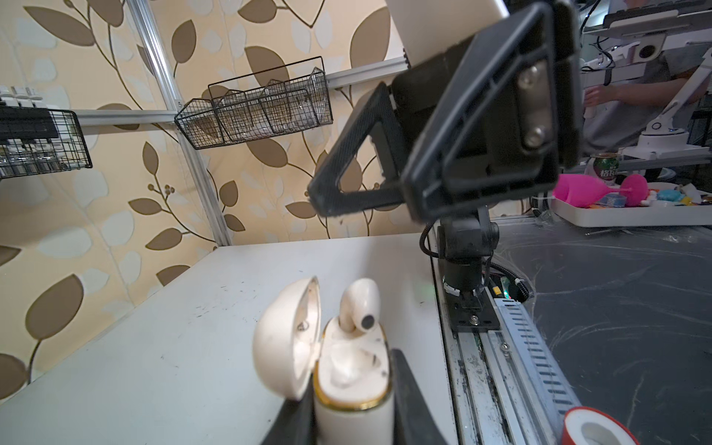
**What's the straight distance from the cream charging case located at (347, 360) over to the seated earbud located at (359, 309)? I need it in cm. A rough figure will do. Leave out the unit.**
2

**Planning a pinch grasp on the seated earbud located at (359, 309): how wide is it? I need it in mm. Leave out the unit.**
15

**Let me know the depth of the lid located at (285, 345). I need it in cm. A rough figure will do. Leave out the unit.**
7

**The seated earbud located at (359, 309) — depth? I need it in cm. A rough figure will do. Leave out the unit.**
9

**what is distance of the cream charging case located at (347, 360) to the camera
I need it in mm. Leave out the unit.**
75

